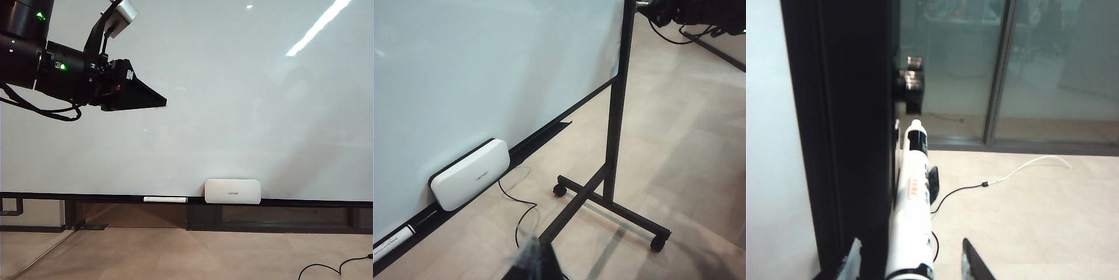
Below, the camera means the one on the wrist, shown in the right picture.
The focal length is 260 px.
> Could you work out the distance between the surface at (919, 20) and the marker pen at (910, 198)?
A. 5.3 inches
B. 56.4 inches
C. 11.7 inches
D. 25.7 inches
B. 56.4 inches
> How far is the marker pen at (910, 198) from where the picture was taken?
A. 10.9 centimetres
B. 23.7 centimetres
A. 10.9 centimetres
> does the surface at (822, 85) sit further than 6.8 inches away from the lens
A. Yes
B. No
B. No
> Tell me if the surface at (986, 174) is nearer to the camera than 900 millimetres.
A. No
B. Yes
A. No
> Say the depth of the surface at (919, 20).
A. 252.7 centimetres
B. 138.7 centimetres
B. 138.7 centimetres
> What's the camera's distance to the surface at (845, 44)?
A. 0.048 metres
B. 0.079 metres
B. 0.079 metres
